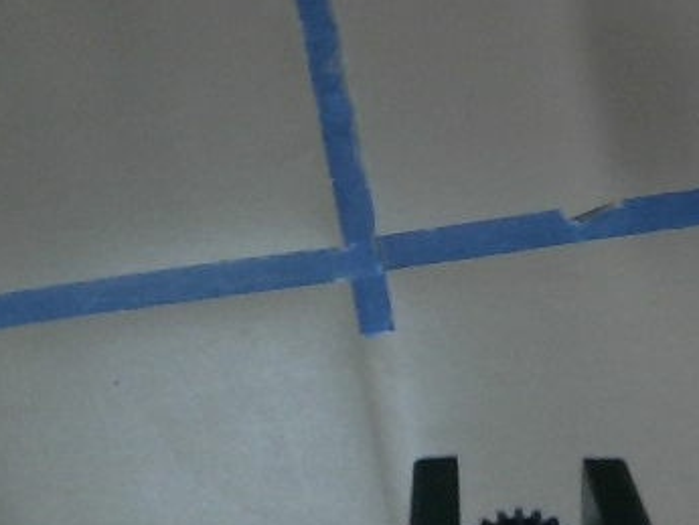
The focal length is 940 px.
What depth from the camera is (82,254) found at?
26.8 centimetres

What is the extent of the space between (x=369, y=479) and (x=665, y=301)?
97mm

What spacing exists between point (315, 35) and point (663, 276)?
4.42 inches

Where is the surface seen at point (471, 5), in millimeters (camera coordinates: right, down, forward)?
(31, -66, 233)

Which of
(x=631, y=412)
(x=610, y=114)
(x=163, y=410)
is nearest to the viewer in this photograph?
(x=610, y=114)

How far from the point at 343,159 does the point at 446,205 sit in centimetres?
3.0

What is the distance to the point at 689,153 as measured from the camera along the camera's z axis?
23.4 cm

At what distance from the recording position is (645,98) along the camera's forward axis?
232 mm

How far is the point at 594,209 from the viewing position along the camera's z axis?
0.795 ft

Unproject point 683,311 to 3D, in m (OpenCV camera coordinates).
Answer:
(0.090, 0.013, 0.246)

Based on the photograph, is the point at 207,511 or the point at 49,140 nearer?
the point at 49,140

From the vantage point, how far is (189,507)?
0.285 metres

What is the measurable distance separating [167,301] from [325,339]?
4.5 cm

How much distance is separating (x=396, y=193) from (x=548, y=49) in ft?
0.181

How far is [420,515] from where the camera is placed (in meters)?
0.140

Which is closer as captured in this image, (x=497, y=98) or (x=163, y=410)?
(x=497, y=98)

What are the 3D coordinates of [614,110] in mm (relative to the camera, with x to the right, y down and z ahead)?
(68, -39, 234)

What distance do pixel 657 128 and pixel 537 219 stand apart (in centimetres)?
3.9

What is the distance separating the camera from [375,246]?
0.254 metres

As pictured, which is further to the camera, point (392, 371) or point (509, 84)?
point (392, 371)

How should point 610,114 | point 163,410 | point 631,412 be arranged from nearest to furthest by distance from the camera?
point 610,114, point 631,412, point 163,410

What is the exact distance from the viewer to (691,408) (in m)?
0.253

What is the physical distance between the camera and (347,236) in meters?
0.255
